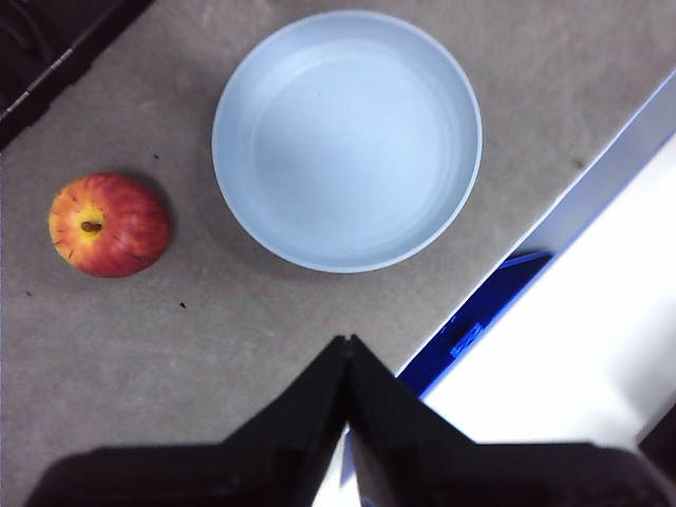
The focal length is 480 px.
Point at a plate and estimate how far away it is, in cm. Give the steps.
Location: (348, 141)
Endpoints: (211, 142), (482, 142)
Size in the image = 482 - 211 = 271 px
Actual size ≈ 19.8 cm
Distance from the camera = focal length · actual size / size in the image = 480 · 19.8 / 271 = 35.1 cm
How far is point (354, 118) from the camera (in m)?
0.370
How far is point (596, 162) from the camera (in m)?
0.362
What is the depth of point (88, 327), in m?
0.369
